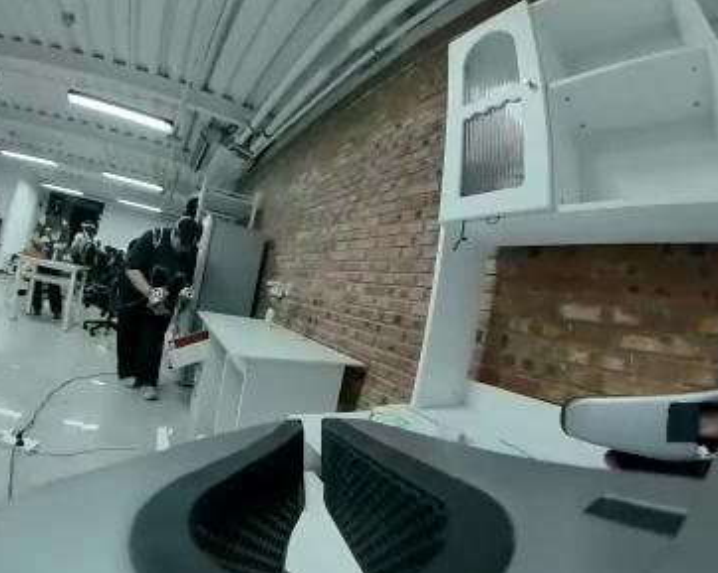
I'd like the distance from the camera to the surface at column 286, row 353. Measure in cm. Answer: 123 cm
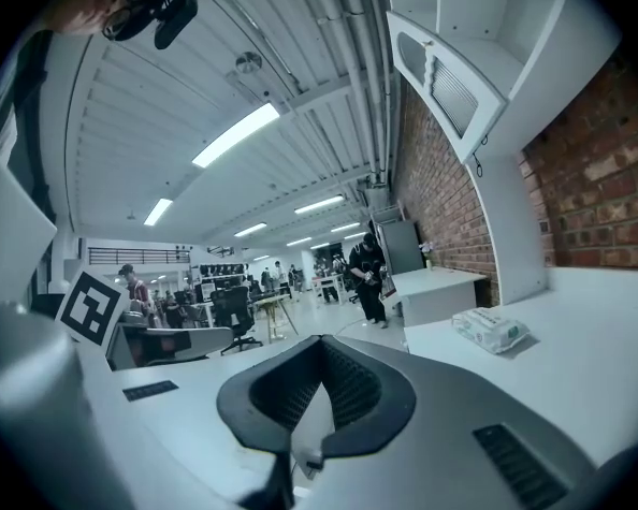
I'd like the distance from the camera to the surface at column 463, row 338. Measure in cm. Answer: 30 cm
